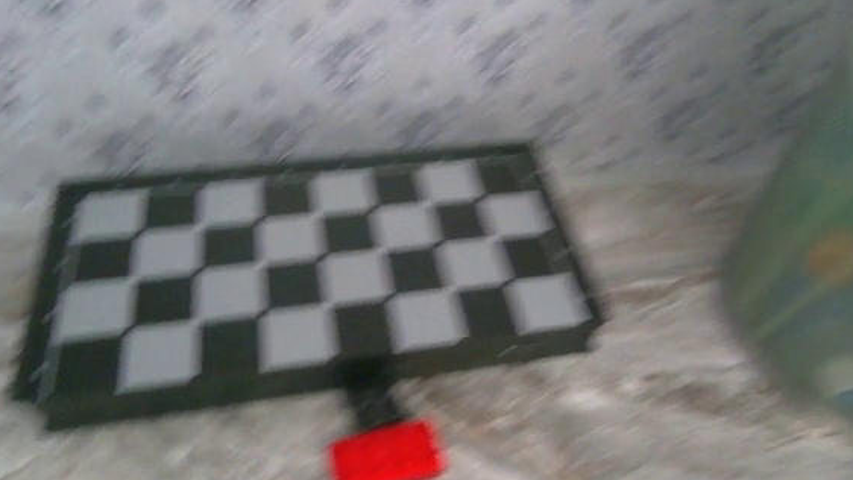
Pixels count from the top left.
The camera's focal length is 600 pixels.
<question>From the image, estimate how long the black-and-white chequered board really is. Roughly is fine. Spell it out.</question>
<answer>fourteen inches</answer>
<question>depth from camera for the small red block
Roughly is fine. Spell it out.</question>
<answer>thirteen inches</answer>
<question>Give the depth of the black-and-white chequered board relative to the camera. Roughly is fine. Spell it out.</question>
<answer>fifteen inches</answer>
